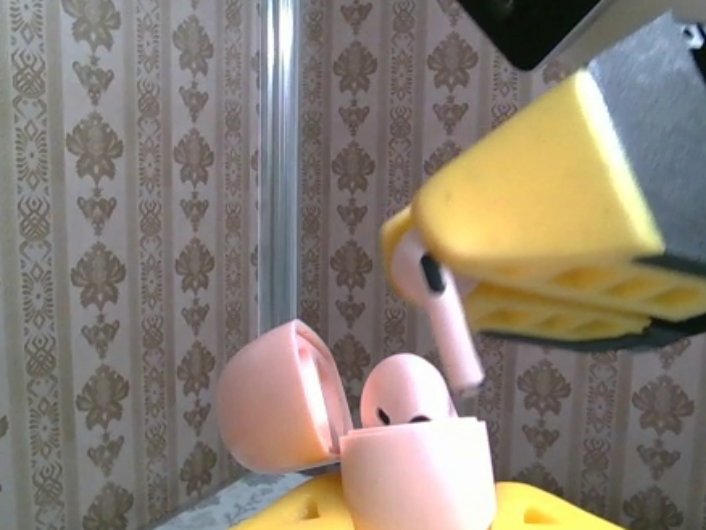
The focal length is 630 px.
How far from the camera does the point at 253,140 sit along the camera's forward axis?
35.51 inches

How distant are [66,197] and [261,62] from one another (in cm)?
36.1

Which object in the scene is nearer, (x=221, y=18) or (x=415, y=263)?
(x=415, y=263)

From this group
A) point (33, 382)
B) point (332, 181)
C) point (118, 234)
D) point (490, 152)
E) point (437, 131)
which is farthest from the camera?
point (332, 181)

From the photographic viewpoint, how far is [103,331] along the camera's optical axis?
0.710 meters

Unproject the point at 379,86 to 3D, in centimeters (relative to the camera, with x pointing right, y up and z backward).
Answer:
(3.7, 23.9, -84.9)

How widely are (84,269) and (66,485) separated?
0.229 metres

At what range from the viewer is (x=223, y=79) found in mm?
842

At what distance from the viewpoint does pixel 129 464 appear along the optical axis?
0.750m

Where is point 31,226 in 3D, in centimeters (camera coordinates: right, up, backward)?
(-30.7, 3.7, -63.4)

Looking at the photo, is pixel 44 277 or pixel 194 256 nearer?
pixel 44 277

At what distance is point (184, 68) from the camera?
0.785 metres

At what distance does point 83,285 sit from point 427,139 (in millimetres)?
444

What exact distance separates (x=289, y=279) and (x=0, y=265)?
39.8 centimetres

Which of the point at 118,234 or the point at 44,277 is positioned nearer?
the point at 44,277

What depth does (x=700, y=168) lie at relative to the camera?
10.7 cm

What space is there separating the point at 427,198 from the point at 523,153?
1.7 centimetres

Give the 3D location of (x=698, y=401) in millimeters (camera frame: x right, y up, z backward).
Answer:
(391, -155, -669)

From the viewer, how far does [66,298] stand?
2.197ft

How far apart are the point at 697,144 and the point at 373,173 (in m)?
0.762

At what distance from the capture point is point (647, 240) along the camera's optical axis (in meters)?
0.095

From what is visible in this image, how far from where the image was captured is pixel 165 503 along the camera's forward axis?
2.626 feet

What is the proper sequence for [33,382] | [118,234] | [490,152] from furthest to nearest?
[118,234]
[33,382]
[490,152]
